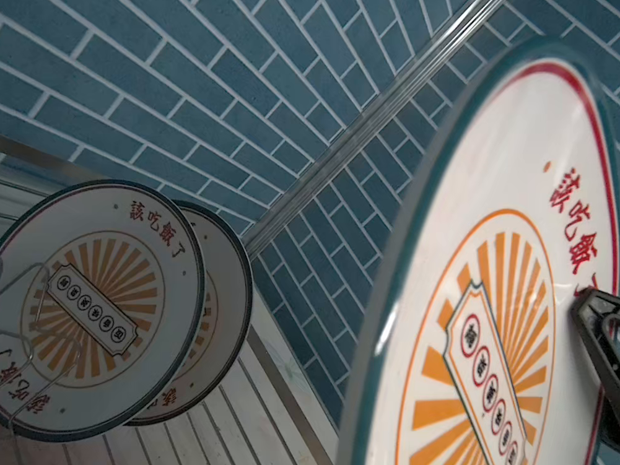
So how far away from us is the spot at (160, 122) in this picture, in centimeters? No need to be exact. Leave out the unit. 61
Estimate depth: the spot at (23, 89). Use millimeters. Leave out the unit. 506
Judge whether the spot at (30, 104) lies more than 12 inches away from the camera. Yes.
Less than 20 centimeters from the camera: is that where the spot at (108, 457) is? No.
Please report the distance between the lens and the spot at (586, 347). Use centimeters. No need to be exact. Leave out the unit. 18
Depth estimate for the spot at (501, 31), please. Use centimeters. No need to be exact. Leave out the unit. 74
